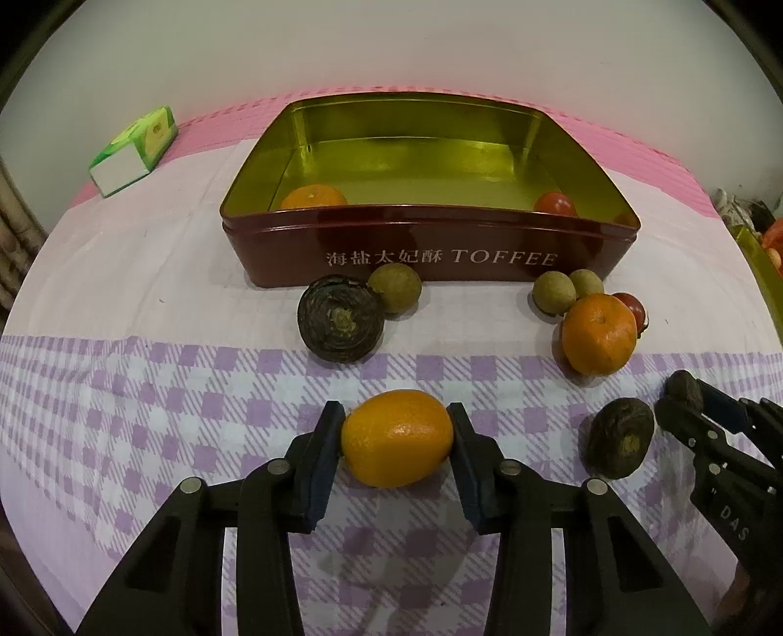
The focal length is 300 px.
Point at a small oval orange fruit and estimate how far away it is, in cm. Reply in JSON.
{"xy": [397, 438], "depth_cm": 9.3}
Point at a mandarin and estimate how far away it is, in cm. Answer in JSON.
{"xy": [313, 198], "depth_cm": 14.8}
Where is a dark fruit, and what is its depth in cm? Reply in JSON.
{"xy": [340, 318], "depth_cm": 12.5}
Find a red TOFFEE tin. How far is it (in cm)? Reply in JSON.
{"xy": [431, 233], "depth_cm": 13.0}
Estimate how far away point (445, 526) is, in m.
0.104
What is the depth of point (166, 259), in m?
0.172
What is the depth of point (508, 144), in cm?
24.0
